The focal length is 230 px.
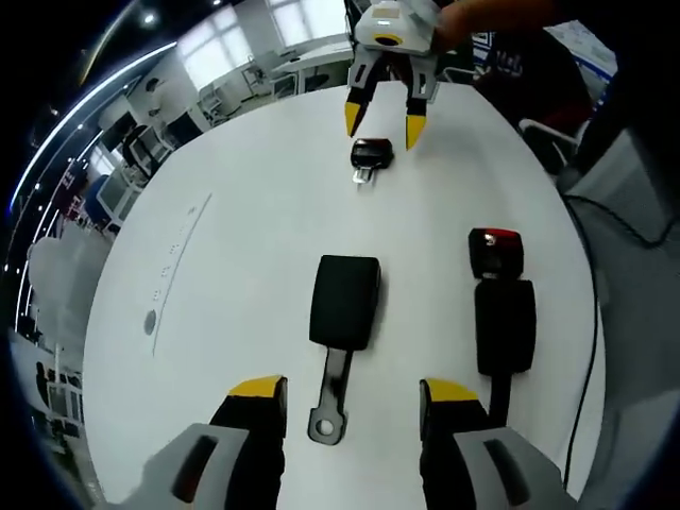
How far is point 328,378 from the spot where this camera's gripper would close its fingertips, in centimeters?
5.9

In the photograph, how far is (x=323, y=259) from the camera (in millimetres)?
182

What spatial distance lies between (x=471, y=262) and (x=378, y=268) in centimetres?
8.3

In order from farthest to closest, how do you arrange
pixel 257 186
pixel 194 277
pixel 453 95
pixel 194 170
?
pixel 194 170, pixel 453 95, pixel 257 186, pixel 194 277

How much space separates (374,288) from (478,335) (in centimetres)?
9.0

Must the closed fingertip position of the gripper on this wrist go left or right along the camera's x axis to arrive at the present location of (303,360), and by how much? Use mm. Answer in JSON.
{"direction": "left", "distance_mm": 44}

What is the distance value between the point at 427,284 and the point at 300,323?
0.387 ft

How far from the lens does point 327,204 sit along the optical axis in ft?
0.82

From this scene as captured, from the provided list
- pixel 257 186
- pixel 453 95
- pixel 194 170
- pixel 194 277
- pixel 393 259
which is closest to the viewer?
pixel 393 259

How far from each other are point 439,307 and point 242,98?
4482mm

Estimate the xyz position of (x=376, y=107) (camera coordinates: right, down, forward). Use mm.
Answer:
(50, -322, 355)

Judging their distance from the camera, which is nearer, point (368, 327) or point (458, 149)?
point (368, 327)

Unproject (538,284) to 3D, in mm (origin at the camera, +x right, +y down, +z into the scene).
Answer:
(184, 12, 166)

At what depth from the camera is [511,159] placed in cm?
24.1

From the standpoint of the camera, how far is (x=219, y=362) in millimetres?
190

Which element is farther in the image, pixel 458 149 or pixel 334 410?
pixel 458 149

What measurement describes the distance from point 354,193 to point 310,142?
16.0 cm

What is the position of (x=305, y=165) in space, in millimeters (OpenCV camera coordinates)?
(-66, -154, 295)

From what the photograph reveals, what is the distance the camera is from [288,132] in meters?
0.36

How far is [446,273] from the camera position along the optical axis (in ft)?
0.62

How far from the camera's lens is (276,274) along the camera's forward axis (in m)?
0.22

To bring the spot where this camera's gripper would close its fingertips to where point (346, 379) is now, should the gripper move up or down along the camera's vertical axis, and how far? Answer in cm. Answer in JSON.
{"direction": "down", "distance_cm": 2.8}

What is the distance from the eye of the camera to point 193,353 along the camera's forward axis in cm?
19.9

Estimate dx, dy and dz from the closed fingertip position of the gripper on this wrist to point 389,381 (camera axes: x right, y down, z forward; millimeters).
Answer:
(27, 28, 45)

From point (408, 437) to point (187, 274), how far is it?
12.52 inches

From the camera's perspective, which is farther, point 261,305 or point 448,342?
point 261,305

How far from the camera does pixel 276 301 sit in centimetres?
20.9
